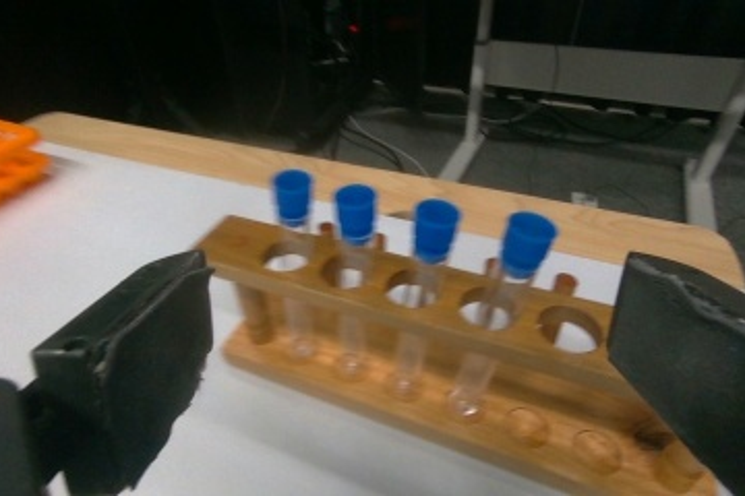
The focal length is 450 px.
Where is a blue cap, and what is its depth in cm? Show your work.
Location: (435, 220)
Edge pixels: (424, 261), (441, 202)
Span in the image = √((441 - 424)² + (261 - 202)²) = 61 px
Real span ≈ 2.2 cm
Distance = focal length · real span / span in the image = 450 · 2.2 / 61 = 16.2 cm
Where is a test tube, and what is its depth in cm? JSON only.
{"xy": [530, 232], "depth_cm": 14.6}
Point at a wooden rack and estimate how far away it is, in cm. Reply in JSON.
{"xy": [565, 428], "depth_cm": 20.7}
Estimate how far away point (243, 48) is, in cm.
142.1
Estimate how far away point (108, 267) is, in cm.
33.2
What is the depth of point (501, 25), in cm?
156.1
